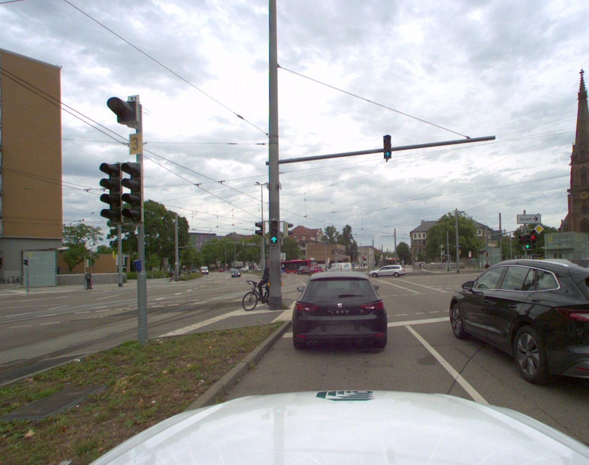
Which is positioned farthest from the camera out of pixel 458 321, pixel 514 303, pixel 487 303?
pixel 458 321

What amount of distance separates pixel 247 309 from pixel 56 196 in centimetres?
6848

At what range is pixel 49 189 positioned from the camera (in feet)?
222

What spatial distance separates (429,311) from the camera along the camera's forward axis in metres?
10.8

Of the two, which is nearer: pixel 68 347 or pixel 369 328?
pixel 369 328

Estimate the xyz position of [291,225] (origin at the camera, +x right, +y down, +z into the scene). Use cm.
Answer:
(2, -22, 1285)

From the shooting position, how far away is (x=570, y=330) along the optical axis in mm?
3326

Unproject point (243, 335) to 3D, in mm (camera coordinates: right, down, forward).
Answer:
(-1018, 2173, 7418)

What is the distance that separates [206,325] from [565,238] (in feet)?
121

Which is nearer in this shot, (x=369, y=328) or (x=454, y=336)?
(x=369, y=328)

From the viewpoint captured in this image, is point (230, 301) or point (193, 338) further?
point (230, 301)

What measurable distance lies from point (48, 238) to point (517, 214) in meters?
73.0

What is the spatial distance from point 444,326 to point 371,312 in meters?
3.62

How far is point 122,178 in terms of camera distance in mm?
6929

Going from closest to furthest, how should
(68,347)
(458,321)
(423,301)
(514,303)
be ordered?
(514,303)
(458,321)
(68,347)
(423,301)

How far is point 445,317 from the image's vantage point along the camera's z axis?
9.32 metres

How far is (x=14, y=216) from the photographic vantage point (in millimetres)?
64468

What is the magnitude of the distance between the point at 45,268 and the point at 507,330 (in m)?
51.1

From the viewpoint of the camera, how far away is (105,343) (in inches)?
315

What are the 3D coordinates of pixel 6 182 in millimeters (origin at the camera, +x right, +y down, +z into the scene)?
(-45972, -7756, 64463)

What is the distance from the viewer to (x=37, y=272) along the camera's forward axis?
4427 centimetres

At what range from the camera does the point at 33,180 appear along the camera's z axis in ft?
218

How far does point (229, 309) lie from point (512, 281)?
1072 centimetres
